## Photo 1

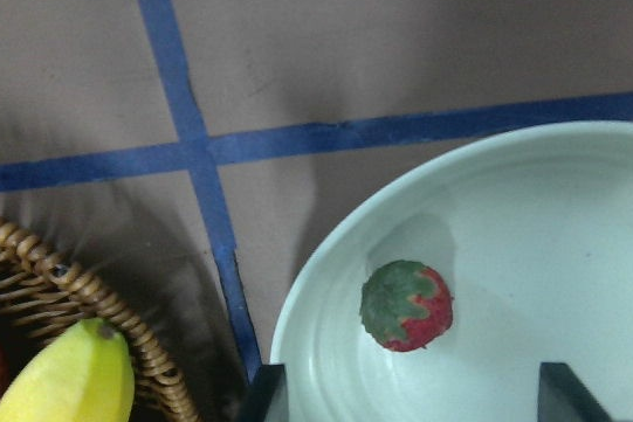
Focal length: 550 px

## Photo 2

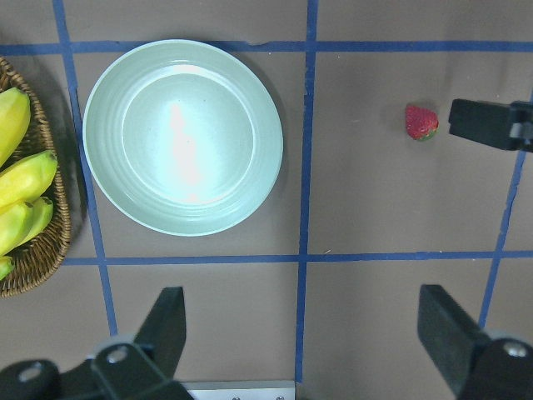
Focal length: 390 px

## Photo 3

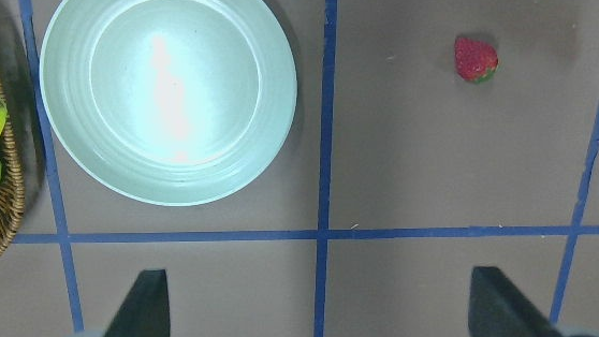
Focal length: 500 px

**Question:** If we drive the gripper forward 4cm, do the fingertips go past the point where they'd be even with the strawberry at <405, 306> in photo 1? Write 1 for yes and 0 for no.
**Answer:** 1

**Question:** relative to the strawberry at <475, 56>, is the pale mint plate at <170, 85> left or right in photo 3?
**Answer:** left

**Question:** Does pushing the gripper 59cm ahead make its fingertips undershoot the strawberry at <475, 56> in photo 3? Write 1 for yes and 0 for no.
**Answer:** 0

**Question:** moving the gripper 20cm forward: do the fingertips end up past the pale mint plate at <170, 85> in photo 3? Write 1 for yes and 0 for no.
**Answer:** 0

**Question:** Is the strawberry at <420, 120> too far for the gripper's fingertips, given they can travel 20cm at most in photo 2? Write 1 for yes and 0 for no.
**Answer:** 1

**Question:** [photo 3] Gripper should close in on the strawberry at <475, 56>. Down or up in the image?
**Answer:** up

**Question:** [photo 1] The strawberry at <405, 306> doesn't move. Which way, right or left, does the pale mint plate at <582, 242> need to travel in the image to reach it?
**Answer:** left

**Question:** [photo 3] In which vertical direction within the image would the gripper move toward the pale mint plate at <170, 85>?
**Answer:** up

